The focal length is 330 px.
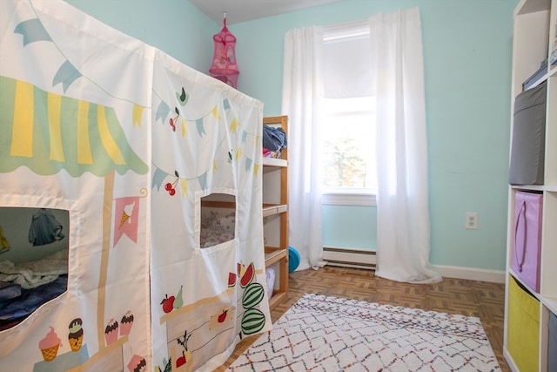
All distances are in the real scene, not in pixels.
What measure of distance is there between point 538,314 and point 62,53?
63.9 inches

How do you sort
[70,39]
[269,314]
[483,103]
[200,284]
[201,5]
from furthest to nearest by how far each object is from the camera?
[201,5] > [483,103] > [269,314] > [200,284] > [70,39]

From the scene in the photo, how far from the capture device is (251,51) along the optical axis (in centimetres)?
323

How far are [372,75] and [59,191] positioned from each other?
8.26ft

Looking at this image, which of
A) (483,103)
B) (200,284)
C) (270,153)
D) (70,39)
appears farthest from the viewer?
(483,103)

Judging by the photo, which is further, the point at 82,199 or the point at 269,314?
the point at 269,314

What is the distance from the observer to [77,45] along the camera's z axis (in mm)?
820

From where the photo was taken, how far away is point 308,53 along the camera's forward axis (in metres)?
2.88

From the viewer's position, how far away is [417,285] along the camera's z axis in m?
2.40

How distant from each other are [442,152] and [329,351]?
1835mm

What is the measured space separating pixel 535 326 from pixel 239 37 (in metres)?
3.19

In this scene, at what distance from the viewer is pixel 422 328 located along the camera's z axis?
5.54 feet

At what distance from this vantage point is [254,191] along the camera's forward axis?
1.66 m

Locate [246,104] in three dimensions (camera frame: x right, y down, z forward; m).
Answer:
(-0.16, -0.40, 1.60)

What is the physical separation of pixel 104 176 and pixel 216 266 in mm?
620

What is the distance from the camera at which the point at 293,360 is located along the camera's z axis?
1.38m

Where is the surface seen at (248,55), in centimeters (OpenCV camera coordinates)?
(-30, -130, 324)

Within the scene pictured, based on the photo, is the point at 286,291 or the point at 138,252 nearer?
the point at 138,252

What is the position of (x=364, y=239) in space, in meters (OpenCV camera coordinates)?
(0.74, 0.46, 2.83)

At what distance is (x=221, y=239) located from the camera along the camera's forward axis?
5.43 ft

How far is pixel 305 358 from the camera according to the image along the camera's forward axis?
140 centimetres

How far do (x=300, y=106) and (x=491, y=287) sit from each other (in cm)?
203

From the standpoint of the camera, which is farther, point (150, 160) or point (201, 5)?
point (201, 5)
